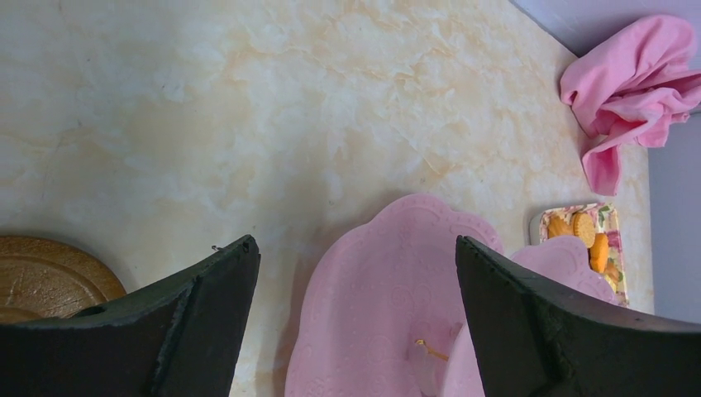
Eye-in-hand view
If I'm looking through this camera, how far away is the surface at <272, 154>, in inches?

Roughly 10.2 inches.

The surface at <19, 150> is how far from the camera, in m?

Estimated at 0.183 meters.

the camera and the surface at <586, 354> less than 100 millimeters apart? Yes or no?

yes

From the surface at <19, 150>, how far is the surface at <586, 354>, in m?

roughly 0.253 meters

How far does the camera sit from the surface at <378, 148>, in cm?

The camera is 31.1 centimeters from the surface at <378, 148>.

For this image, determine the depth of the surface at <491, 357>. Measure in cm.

Around 11.0 centimeters.

